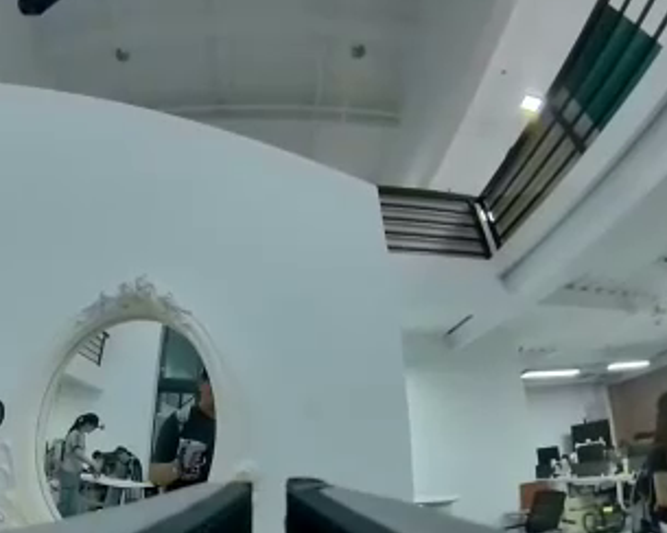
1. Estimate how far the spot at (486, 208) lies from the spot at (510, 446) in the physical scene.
9.4 feet
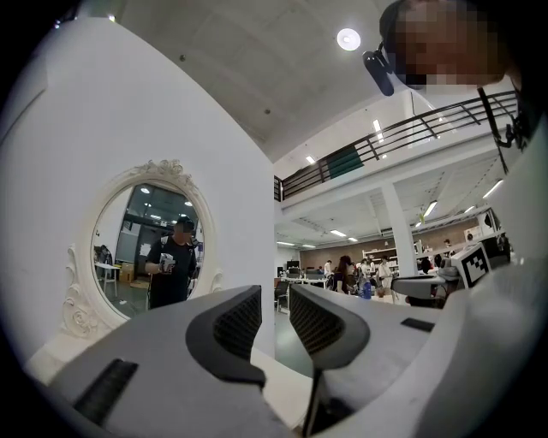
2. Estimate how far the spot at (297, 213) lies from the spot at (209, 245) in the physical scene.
9.3 feet
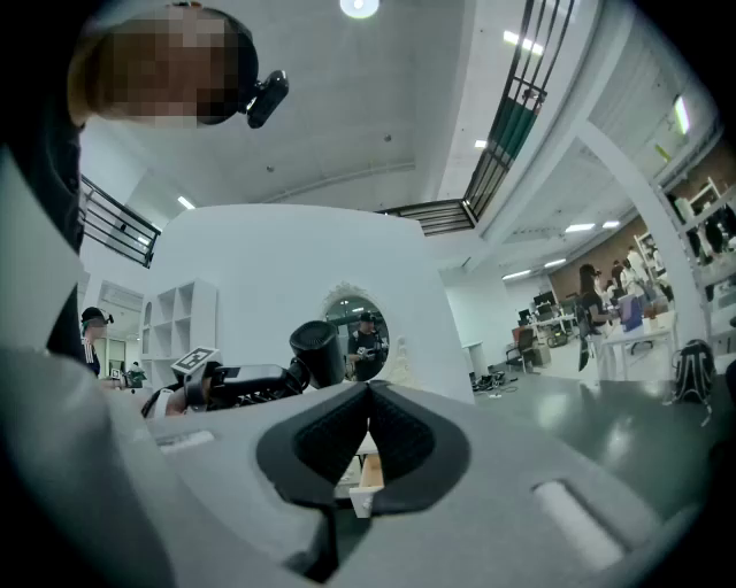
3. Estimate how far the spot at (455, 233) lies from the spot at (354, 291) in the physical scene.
9.3 feet
